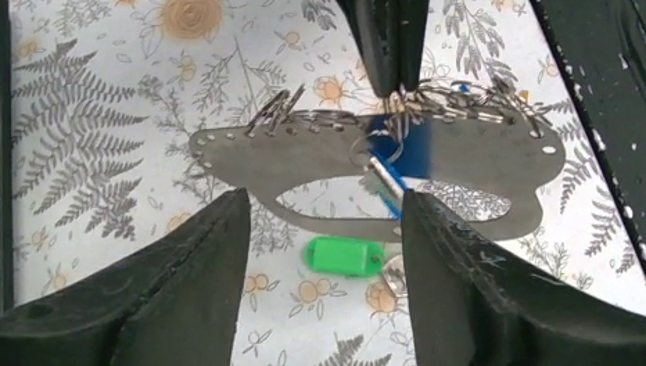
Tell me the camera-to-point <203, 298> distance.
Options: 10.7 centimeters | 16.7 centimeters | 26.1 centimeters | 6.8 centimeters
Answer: 10.7 centimeters
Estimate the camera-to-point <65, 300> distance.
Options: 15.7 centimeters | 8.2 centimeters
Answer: 8.2 centimeters
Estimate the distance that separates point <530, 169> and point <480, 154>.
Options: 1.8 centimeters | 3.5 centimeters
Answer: 1.8 centimeters
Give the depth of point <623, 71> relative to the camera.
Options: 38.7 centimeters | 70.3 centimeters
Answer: 38.7 centimeters
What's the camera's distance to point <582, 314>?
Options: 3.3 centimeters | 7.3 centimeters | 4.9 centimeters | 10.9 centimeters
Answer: 7.3 centimeters
